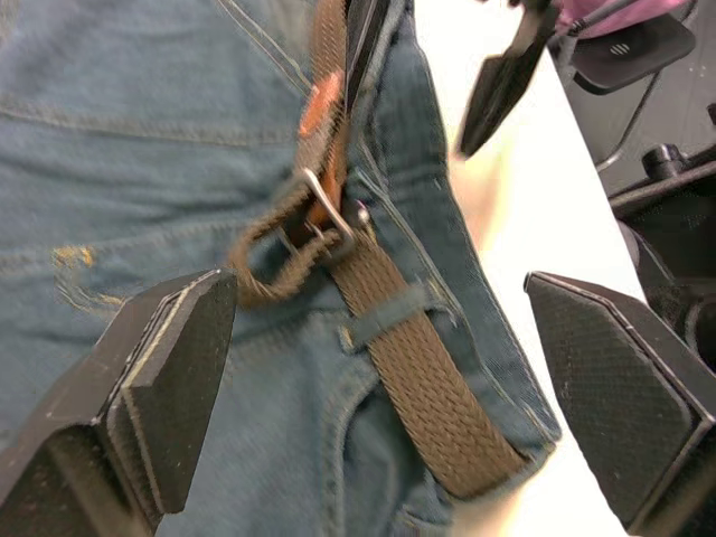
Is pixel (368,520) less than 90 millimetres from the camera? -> Nope.
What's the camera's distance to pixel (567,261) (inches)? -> Close to 10.7 inches.
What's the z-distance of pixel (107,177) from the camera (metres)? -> I'd say 0.250 metres.
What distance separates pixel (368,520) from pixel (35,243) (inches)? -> It's about 8.4 inches.
